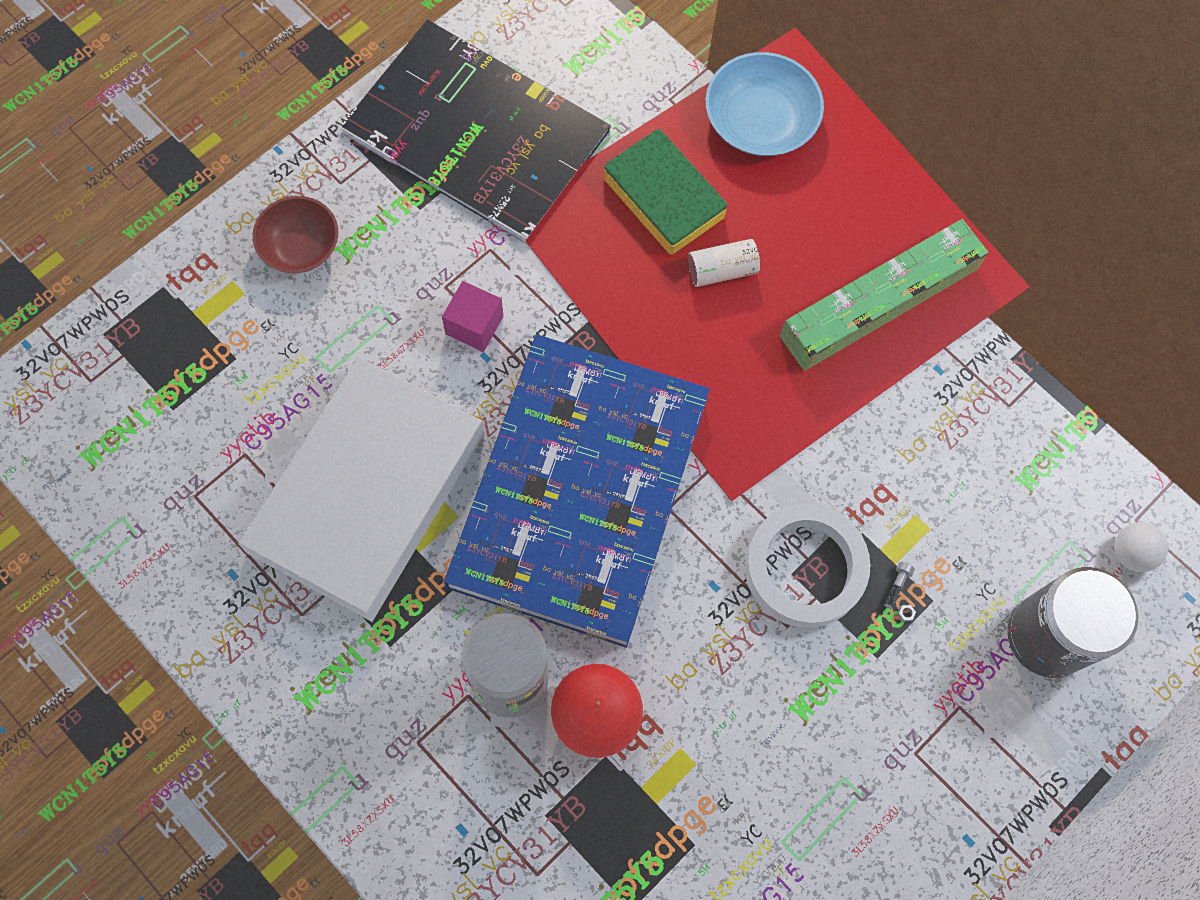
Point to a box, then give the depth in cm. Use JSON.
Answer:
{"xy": [363, 488], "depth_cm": 117.9}

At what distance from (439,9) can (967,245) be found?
3.793ft

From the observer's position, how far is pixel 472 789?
1.138 metres

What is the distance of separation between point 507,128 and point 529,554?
1.417 ft

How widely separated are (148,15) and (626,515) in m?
1.379

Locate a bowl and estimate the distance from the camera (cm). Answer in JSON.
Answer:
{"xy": [764, 104], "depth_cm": 134.7}

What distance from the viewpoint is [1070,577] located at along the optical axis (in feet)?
3.594

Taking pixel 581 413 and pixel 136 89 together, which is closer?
pixel 581 413

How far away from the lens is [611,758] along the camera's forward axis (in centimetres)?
114.9

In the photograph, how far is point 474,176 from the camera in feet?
4.291

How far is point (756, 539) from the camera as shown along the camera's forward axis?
1.188 metres

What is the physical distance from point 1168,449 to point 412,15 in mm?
1285

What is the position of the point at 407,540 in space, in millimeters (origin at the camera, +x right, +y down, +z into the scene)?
(-165, 78, 1166)

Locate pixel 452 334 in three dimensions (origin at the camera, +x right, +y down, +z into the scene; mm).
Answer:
(-136, -107, 1258)

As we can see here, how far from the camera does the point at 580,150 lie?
4.331 ft

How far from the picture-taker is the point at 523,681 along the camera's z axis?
1.046 m

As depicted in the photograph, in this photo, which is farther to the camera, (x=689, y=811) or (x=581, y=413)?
(x=581, y=413)

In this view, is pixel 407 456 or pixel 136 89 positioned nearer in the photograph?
pixel 407 456

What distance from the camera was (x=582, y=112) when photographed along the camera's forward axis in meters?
1.333
